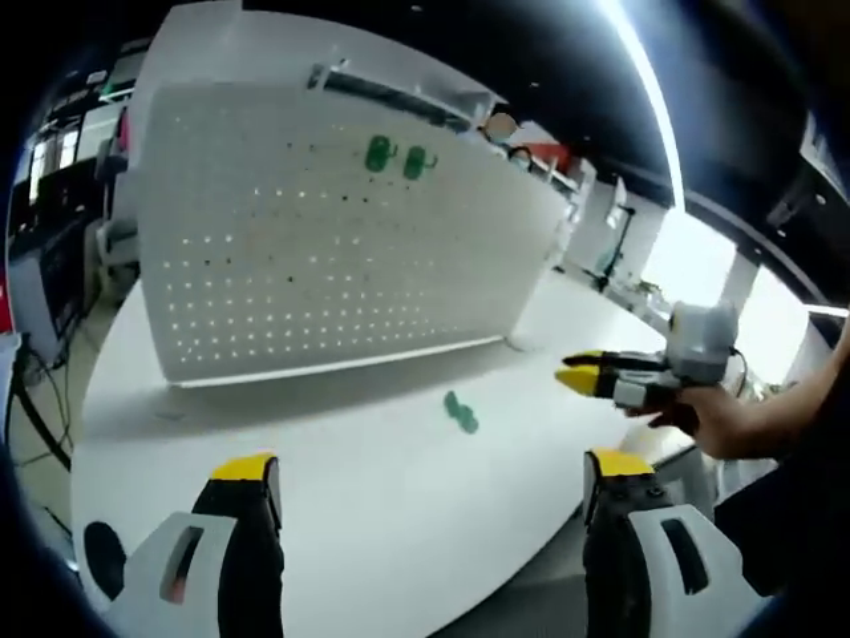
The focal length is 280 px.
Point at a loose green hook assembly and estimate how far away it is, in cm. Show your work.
Location: (461, 411)
Edges: (444, 396), (477, 429)
Size in the image = √((477 − 444)² + (429 − 396)²) = 47 px
Physical size ≈ 7.2 cm
Distance = focal length × physical size / size in the image = 280 × 7.2 / 47 = 42.9 cm
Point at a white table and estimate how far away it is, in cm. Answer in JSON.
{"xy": [372, 519], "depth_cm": 24.1}
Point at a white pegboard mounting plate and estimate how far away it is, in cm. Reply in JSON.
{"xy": [319, 253], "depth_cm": 31.1}
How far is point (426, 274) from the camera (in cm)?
42.9
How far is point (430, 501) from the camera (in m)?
0.28
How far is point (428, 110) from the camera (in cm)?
221.4
